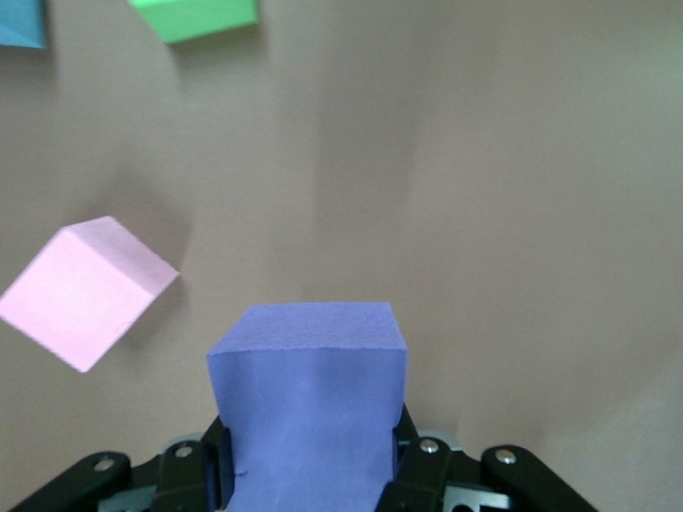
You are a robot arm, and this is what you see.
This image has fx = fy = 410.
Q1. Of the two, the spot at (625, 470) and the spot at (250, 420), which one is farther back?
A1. The spot at (625, 470).

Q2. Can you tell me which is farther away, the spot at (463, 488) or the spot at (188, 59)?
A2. The spot at (188, 59).

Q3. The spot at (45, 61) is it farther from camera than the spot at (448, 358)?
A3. No.

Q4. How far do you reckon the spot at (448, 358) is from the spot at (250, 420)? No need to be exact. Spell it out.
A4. Twenty-four centimetres.

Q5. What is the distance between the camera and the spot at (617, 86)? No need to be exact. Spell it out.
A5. Thirty-one centimetres.

